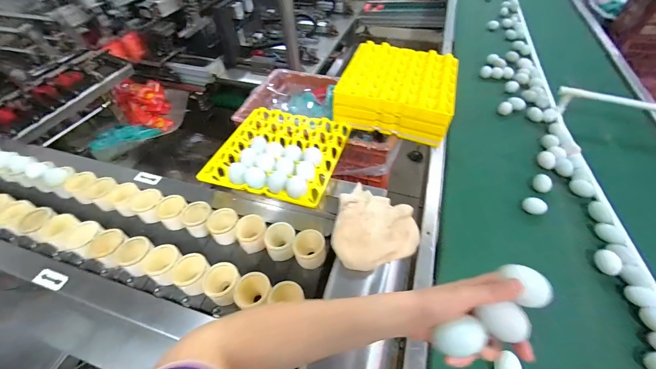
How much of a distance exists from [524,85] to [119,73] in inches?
68.68

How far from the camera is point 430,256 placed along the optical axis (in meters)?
0.681

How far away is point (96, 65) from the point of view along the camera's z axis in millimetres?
1208

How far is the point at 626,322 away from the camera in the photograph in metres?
0.574

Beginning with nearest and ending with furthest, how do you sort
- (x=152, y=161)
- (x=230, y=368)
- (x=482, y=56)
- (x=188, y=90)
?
(x=230, y=368), (x=482, y=56), (x=188, y=90), (x=152, y=161)

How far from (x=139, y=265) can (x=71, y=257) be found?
0.604ft

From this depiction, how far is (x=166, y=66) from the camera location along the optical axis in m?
1.511

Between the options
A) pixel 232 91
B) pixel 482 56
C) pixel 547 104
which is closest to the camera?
pixel 547 104

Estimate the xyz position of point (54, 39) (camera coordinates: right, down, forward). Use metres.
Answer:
(-1.009, -0.535, 1.042)

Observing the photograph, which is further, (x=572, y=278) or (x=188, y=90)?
(x=188, y=90)

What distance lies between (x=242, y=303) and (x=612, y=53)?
1.956 meters

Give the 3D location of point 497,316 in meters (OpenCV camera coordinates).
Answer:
(0.184, 0.143, 0.306)

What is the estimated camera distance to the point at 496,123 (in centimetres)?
105.0

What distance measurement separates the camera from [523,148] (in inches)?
36.94

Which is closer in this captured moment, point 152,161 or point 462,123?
point 462,123

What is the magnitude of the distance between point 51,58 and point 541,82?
1.880m

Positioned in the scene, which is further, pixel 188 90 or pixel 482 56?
pixel 188 90

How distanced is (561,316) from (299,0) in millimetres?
2337

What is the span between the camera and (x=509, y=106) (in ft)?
3.364

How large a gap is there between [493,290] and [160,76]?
1.780 metres

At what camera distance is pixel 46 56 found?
1.004m

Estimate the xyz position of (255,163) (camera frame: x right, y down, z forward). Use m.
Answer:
(-0.165, -0.049, 0.646)

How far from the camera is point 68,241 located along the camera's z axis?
1.927ft
